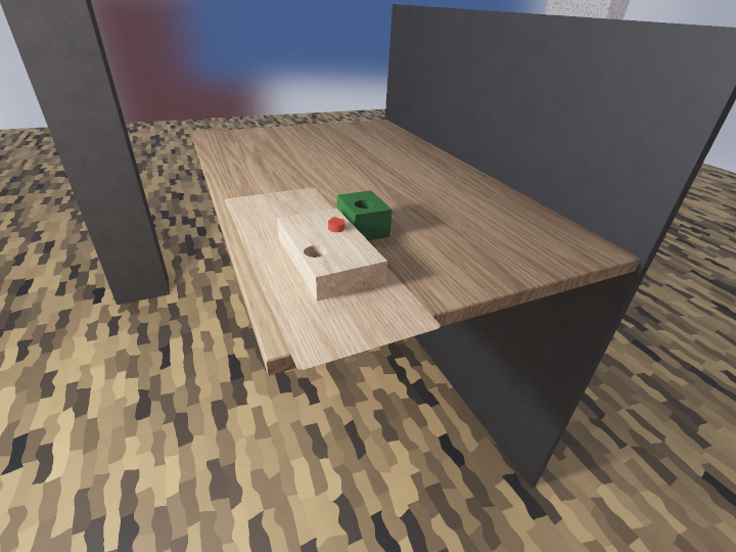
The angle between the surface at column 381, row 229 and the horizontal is 90 deg.
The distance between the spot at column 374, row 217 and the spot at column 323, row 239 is 0.124 m.
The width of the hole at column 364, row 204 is 0.038 m.
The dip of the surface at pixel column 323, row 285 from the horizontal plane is 90 deg.
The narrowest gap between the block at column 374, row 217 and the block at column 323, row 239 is 0.008 m.
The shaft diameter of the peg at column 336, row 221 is 0.029 m.
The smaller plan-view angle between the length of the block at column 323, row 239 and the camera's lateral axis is 64 deg.
